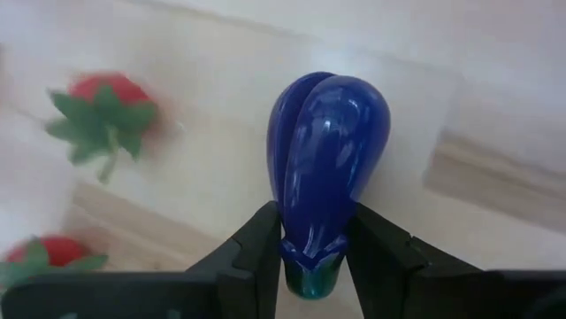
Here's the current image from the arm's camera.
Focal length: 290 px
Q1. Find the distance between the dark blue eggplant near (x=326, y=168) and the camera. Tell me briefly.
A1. Approximately 8.1 centimetres.

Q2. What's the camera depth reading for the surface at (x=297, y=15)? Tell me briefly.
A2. Depth: 12.1 centimetres.

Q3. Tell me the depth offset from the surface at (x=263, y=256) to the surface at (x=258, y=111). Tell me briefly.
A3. About 5.8 centimetres.

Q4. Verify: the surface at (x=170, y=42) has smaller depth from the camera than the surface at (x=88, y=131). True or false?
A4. False.

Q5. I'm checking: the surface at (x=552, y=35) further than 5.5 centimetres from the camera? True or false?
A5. True.

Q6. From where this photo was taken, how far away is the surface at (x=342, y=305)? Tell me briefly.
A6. Depth: 11.3 centimetres.

